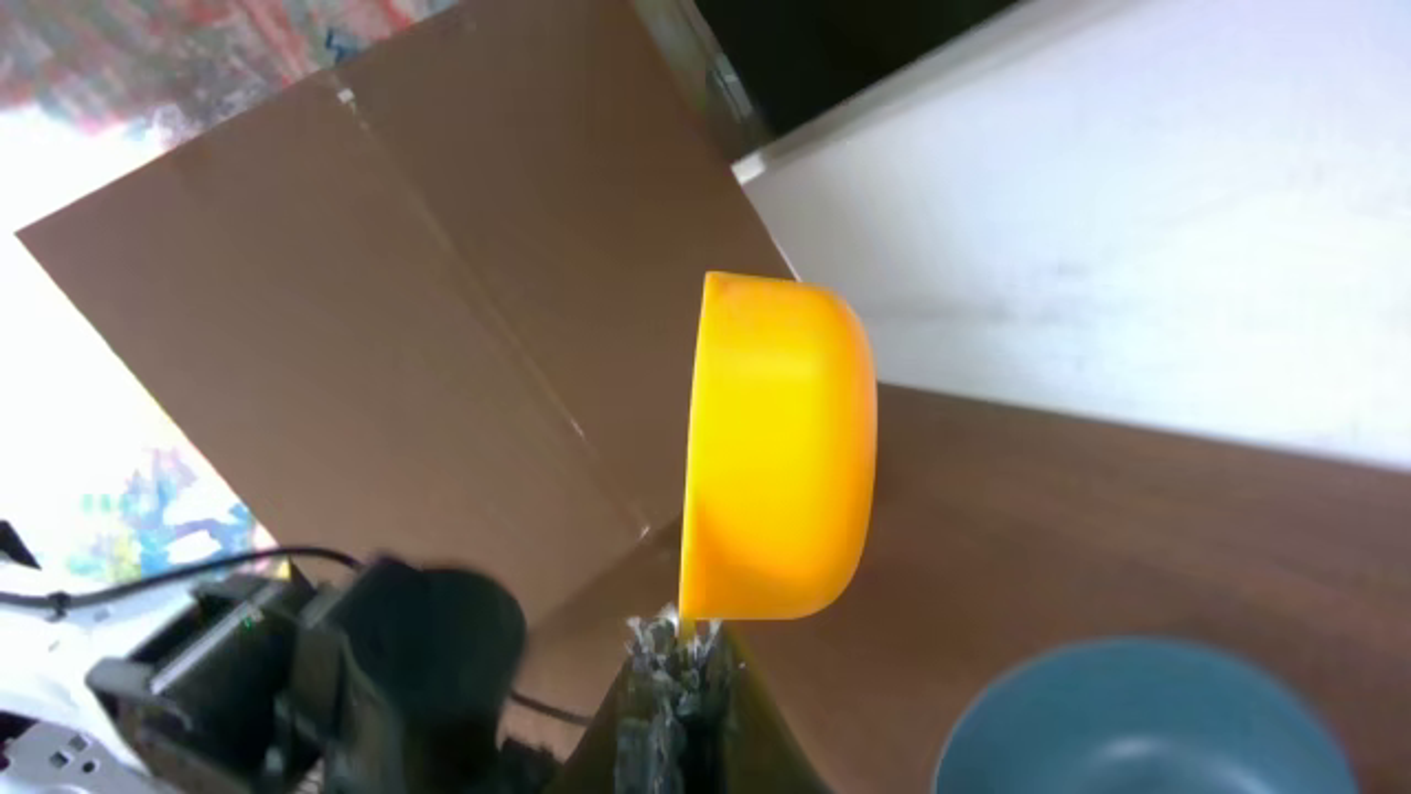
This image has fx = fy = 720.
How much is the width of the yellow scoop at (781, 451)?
1.0 inches.
